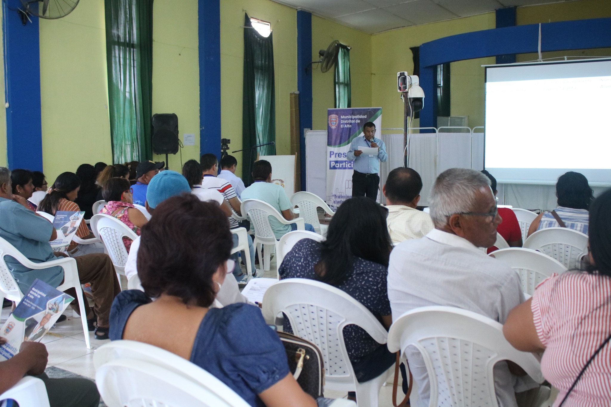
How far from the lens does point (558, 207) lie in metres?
2.87

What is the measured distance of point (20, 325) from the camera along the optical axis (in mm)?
1320

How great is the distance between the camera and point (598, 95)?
19.5ft

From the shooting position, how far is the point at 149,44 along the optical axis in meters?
6.71

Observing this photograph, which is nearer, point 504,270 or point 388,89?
point 504,270

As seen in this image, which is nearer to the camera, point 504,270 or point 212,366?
point 212,366

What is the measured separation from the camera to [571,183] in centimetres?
275

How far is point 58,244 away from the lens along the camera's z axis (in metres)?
2.81

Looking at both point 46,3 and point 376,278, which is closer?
point 376,278

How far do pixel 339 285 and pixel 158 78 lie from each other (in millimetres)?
6209

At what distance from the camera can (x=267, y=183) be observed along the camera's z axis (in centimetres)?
429

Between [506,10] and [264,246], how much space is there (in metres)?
7.70

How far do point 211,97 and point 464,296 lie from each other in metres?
6.94

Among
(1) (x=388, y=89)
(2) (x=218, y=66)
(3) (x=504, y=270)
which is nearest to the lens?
(3) (x=504, y=270)

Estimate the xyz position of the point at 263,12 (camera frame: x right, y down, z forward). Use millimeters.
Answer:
(-779, -3552, 8641)

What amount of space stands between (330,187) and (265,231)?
156 inches

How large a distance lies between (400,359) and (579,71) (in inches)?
232

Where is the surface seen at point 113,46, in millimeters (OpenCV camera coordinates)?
(-2587, -2107, 6258)

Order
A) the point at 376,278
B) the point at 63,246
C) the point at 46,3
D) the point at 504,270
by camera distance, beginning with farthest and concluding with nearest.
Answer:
the point at 46,3
the point at 63,246
the point at 376,278
the point at 504,270

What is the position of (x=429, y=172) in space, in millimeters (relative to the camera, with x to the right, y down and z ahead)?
(2104, -533, 7914)

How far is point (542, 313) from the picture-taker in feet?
3.43

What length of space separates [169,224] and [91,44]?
5.97 meters

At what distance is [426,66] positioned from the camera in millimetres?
7930
